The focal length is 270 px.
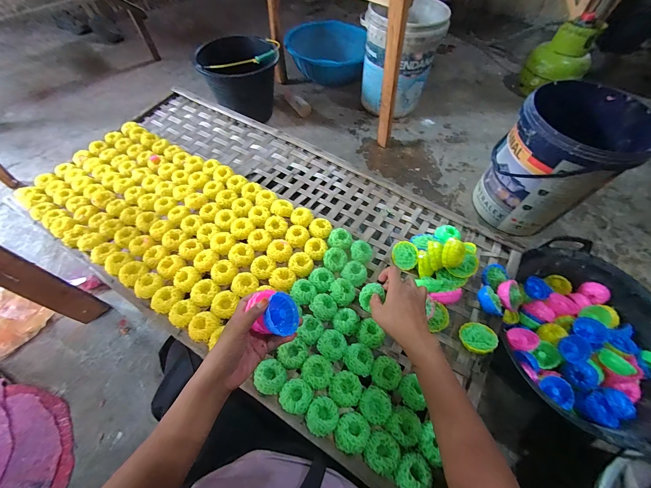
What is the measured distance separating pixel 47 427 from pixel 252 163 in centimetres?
77.9

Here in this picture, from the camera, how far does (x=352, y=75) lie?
1.30 metres

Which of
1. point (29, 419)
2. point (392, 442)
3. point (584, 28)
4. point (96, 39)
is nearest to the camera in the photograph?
point (392, 442)

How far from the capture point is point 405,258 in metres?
0.59

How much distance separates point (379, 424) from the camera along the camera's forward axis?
42.9cm

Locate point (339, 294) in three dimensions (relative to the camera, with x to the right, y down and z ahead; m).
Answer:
(0.027, 0.098, 0.533)

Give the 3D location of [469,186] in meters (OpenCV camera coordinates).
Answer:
(0.544, -0.218, 1.038)

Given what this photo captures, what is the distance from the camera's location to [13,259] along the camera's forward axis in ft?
1.73

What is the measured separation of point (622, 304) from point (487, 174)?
489 mm

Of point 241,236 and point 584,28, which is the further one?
point 584,28

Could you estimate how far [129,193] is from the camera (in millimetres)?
689

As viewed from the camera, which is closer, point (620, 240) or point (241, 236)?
point (241, 236)

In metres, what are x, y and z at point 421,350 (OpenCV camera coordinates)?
(0.137, 0.151, 0.390)

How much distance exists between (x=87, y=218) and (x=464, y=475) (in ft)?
2.85

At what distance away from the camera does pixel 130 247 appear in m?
0.59

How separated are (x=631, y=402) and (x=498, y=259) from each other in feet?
1.27

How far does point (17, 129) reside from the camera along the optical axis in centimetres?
109.3

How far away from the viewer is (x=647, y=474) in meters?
0.54

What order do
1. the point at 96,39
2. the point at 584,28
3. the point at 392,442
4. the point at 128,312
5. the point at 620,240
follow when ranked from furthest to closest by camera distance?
the point at 96,39
the point at 584,28
the point at 620,240
the point at 128,312
the point at 392,442

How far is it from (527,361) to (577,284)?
11.12 inches

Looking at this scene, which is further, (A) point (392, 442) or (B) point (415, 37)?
(B) point (415, 37)

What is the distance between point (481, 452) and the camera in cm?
32.8

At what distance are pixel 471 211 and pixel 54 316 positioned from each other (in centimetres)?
132.6
